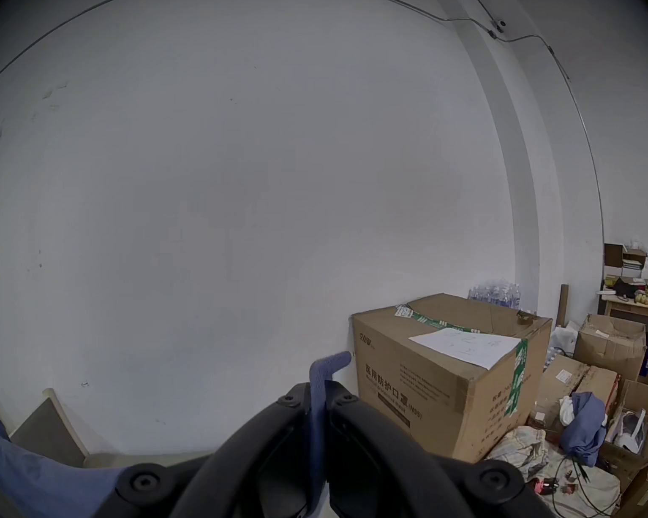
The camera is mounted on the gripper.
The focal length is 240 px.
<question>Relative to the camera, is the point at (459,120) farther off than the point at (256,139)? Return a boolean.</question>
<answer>True</answer>
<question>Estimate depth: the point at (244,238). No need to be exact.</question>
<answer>Somewhere near 33 in.</answer>
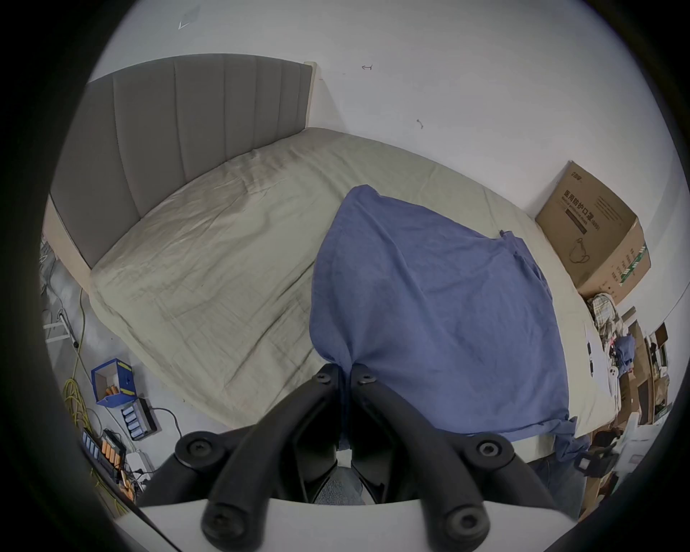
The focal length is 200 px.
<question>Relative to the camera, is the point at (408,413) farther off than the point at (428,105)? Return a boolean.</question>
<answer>False</answer>
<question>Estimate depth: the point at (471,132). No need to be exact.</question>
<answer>Somewhere near 29 in.</answer>
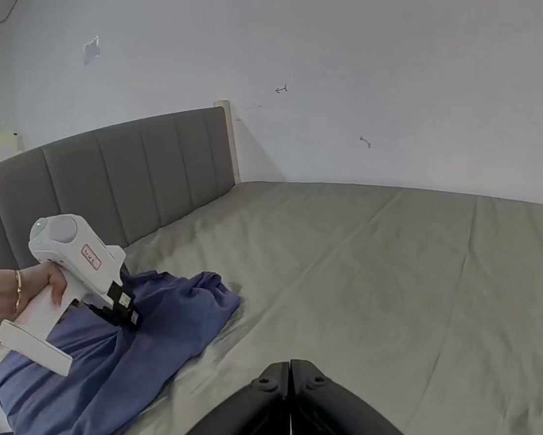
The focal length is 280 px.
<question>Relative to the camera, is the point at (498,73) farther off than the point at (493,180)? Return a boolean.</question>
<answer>False</answer>
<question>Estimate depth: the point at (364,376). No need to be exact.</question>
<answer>Somewhere near 12 in.</answer>
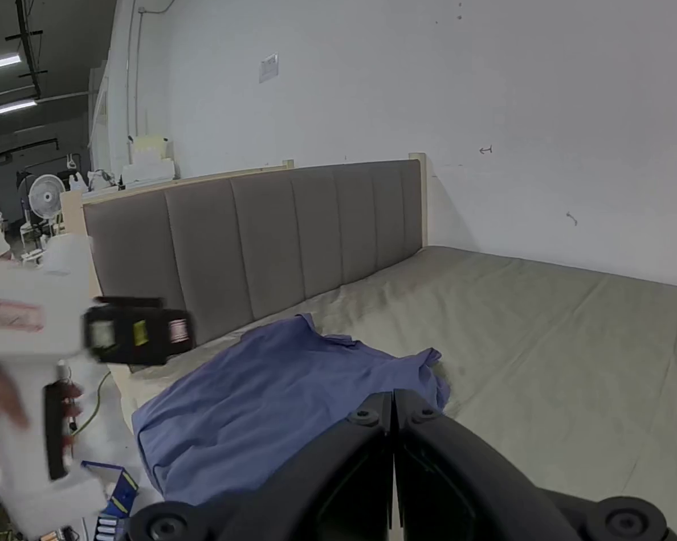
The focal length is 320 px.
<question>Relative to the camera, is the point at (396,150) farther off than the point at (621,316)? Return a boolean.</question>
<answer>True</answer>
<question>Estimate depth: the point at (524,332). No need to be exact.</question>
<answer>Somewhere near 24 in.</answer>
